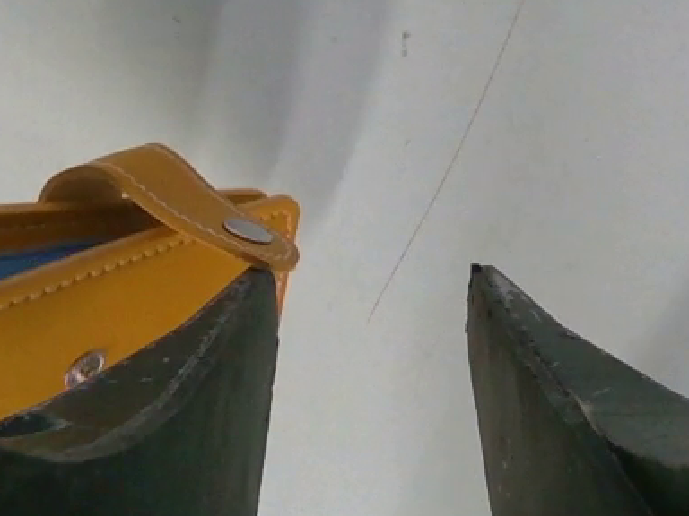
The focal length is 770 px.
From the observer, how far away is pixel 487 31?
234 millimetres

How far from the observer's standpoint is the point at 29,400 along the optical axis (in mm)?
138

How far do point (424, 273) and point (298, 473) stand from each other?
0.09 meters

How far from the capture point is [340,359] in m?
0.27

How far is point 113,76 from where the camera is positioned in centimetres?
23.0

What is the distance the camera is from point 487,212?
0.26 metres

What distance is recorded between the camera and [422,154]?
247 mm

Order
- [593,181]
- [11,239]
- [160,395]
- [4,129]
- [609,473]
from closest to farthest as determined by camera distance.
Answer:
[609,473]
[160,395]
[11,239]
[4,129]
[593,181]

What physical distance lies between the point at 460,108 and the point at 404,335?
0.08m

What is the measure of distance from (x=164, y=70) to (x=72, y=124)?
0.106 ft

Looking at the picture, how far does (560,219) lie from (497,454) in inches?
6.19

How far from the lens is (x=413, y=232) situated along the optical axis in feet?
0.84

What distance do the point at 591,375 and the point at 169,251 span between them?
8.7 centimetres

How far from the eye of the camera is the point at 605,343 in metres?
0.28

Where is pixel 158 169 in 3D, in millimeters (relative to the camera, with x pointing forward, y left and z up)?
(164, 39, 19)

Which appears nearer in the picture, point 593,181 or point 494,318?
point 494,318

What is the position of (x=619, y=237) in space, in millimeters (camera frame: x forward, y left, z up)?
(263, -95, 7)

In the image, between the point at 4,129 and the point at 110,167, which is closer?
the point at 110,167

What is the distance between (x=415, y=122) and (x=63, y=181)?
0.400ft

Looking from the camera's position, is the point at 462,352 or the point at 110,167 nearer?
the point at 110,167

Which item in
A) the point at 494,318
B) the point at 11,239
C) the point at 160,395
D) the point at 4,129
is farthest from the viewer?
the point at 4,129

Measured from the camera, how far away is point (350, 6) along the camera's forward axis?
0.23 m

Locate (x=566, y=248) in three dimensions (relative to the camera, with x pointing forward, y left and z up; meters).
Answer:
(0.263, -0.076, 0.004)
